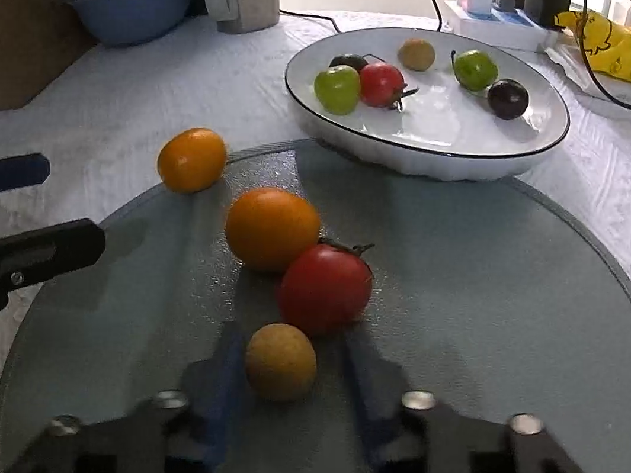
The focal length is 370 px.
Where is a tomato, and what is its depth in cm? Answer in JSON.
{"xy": [325, 290], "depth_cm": 11.7}
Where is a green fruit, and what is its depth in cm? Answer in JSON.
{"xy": [473, 68], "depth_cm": 20.7}
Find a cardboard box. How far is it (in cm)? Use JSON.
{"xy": [2, 52], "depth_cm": 25.2}
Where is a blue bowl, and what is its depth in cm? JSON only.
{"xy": [127, 7], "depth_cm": 30.0}
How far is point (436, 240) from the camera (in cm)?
15.3
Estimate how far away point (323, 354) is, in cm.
12.8
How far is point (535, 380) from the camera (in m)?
0.107
